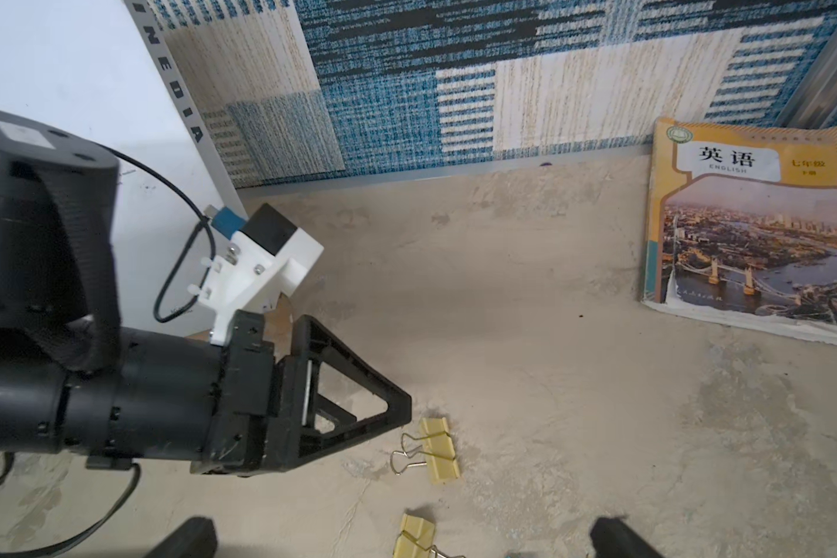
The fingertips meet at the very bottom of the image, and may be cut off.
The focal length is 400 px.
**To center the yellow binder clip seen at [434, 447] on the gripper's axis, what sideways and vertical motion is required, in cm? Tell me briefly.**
It's 3 centimetres right and 17 centimetres down.

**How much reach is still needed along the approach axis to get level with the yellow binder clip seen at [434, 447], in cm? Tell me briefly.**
22 centimetres or so.

